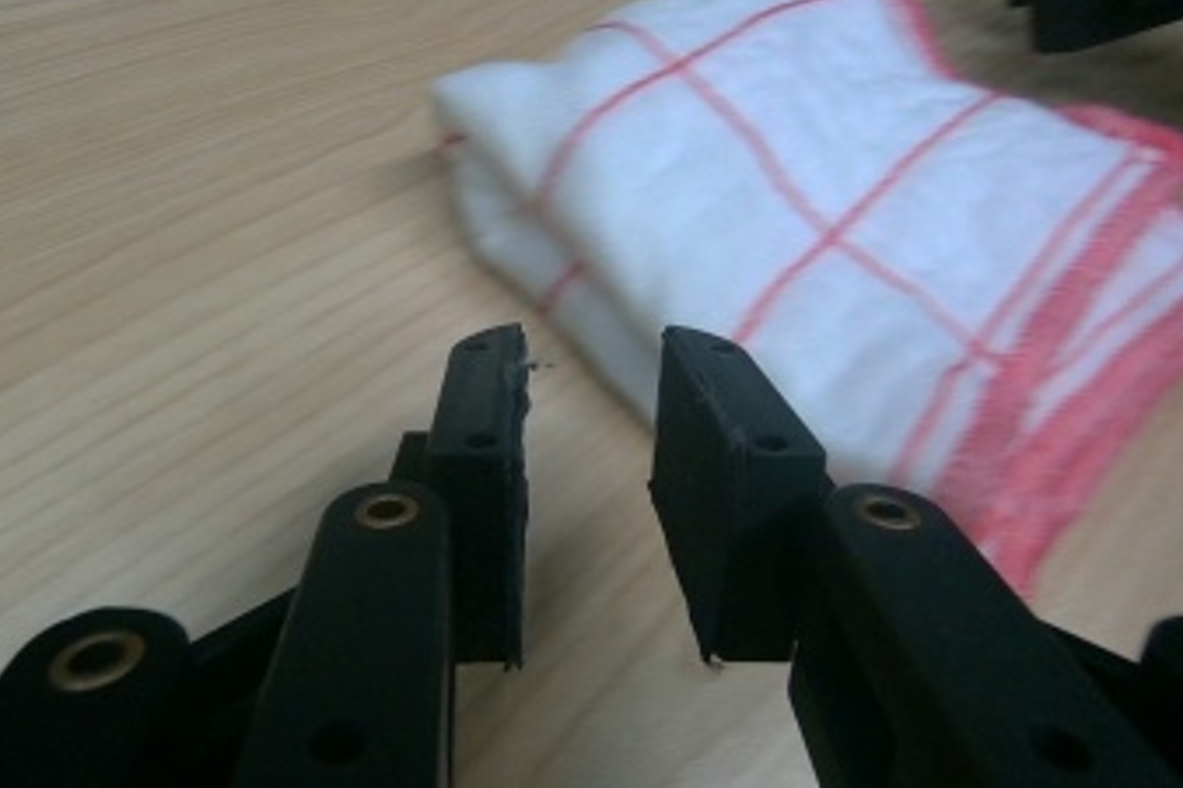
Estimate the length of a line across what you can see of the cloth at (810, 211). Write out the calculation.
Actual size ≈ 13.8 cm
Edges: (561, 57), (1142, 416)
Apparent size = sqrt((1142 - 561)^2 + (416 - 57)^2) = 683 px
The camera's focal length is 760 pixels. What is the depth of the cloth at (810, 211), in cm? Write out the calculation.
Depth = focal length * actual size / apparent size = 760 * 13.8 / 683 = 15.4 cm
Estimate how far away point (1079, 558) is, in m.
0.14
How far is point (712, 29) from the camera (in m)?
0.16
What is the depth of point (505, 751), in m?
0.11
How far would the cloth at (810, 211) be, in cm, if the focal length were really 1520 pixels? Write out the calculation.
Depth = focal length * actual size / apparent size = 1520 * 13.8 / 683 = 30.7 cm
